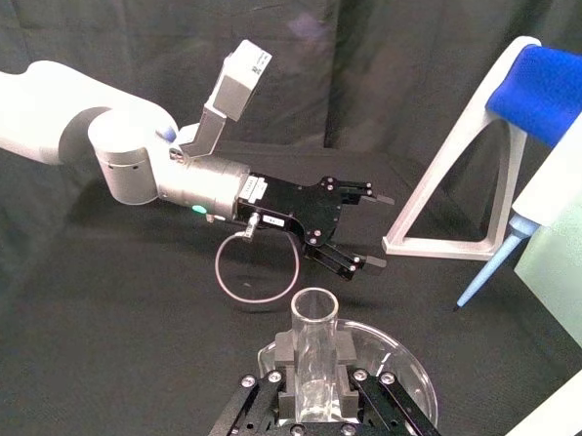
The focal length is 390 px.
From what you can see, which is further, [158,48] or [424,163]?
[424,163]

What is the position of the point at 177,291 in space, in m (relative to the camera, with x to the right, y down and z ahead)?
(-0.123, 0.079, 0.412)

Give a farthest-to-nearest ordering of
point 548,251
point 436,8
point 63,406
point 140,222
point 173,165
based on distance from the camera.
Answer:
point 548,251 > point 436,8 > point 140,222 > point 173,165 > point 63,406

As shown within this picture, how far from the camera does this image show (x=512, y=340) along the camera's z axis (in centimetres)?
41.2

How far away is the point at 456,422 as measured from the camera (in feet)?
1.06

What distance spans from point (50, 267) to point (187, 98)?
44.9cm

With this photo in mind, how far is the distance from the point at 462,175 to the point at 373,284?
499mm

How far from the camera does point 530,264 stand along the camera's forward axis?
857mm

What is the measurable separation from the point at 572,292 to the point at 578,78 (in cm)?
60.3

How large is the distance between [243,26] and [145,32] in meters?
0.18

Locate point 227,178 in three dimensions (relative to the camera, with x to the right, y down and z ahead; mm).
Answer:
(-60, -38, 363)

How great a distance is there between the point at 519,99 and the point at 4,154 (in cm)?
96.5

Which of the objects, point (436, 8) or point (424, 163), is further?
point (424, 163)

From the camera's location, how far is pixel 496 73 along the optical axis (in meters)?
0.41

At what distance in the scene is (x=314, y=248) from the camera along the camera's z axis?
0.35 m

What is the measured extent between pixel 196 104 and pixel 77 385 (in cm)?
58.0

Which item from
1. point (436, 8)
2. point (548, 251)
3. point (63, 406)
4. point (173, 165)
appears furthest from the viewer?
point (548, 251)

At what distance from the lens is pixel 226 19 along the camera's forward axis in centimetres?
67.1

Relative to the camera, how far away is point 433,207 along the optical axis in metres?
0.64

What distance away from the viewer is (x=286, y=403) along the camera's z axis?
0.13 m

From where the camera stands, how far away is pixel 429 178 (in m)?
0.47

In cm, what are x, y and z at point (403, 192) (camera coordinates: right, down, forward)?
(19.7, -4.4, 67.6)
